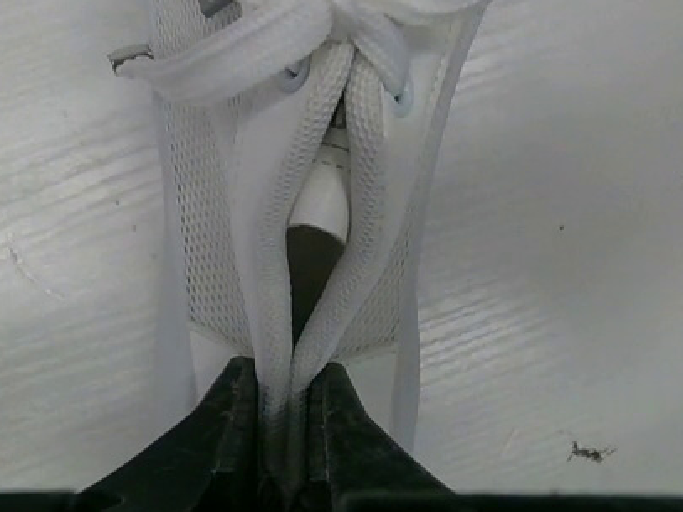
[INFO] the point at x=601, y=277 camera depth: 8.3 in
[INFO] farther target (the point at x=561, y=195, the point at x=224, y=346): the point at x=561, y=195
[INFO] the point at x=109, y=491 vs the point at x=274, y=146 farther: the point at x=274, y=146
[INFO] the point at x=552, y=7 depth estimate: 8.1 in
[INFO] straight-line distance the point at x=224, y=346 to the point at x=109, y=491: 2.7 in
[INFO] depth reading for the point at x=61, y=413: 7.0 in
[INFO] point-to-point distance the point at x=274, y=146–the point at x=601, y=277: 5.3 in
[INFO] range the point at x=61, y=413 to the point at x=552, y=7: 7.4 in
